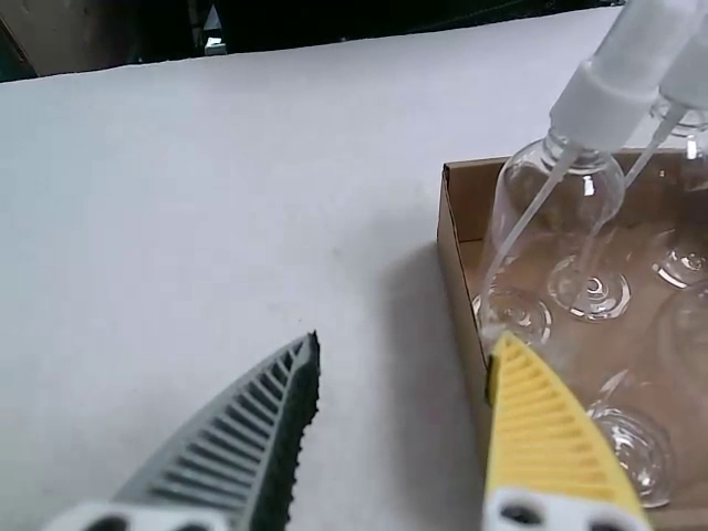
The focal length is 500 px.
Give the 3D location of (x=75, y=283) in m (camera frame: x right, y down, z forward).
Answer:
(-0.144, 0.009, 0.260)

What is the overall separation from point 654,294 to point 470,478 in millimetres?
127

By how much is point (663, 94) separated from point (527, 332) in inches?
4.21

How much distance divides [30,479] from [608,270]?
27.0 cm

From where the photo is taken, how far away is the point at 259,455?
90 mm

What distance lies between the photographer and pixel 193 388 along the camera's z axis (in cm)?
21.9

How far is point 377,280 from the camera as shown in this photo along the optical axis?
0.829ft

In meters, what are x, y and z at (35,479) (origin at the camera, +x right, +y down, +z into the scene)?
(-0.126, 0.084, 0.197)

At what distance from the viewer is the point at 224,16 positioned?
0.56 m

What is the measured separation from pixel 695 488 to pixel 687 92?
14.2cm

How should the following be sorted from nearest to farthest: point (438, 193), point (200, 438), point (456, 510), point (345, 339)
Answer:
point (200, 438)
point (456, 510)
point (345, 339)
point (438, 193)

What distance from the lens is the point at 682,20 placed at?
130 mm

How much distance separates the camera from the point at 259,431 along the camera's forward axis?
0.10 m

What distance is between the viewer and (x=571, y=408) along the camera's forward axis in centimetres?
10.1

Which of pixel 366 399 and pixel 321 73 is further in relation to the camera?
pixel 321 73

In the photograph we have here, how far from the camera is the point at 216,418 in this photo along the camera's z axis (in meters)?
0.10

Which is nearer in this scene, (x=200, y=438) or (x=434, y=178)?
(x=200, y=438)

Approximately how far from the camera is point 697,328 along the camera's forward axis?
0.729 ft

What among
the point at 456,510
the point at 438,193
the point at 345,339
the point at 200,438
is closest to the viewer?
the point at 200,438

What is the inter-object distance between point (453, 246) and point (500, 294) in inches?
1.38

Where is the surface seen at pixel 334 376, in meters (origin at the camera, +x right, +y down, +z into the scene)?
(-0.009, 0.048, 0.220)

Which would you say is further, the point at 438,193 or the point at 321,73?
the point at 321,73

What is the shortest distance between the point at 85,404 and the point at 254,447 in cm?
16.1
